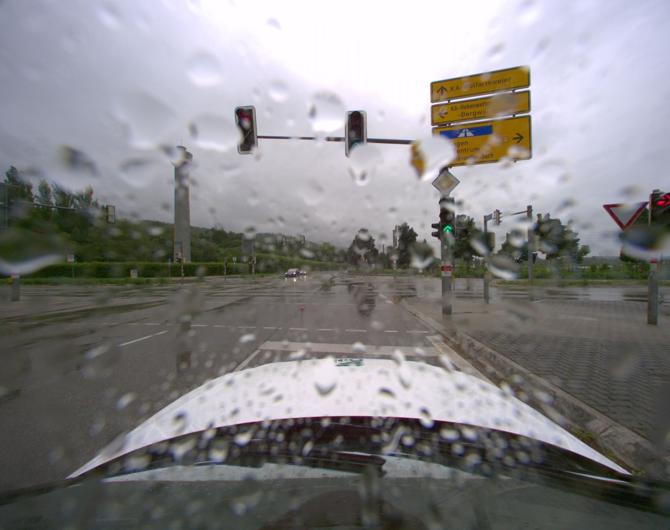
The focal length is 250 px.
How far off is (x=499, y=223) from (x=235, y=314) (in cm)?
2357

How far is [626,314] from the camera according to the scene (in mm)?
7405

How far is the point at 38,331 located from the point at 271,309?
5924mm

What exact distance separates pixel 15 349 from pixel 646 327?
25.3m

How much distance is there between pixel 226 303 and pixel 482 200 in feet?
33.7

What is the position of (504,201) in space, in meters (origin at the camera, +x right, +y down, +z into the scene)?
(4.81, -1.77, 7.29)

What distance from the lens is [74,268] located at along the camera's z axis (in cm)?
3951

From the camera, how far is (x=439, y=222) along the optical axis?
7827 mm

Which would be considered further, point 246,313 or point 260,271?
point 260,271

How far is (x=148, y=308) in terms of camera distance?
9753mm

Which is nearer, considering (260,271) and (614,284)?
(614,284)

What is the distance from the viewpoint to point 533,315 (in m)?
7.32

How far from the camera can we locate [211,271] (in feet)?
158

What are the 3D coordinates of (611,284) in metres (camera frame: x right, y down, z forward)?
(17.53, 1.32, 16.17)

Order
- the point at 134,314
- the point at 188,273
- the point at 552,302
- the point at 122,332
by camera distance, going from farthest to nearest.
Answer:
the point at 188,273 > the point at 552,302 > the point at 134,314 > the point at 122,332

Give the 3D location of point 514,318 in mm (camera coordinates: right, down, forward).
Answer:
(4786, 1481, 6867)

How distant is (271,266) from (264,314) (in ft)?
144

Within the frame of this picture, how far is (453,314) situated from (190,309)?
9.25 meters

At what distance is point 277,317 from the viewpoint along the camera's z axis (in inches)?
296

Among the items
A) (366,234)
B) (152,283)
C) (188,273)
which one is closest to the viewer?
(152,283)

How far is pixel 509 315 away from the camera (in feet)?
23.9

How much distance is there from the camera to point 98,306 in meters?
10.9

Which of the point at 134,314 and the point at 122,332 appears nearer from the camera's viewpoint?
the point at 122,332
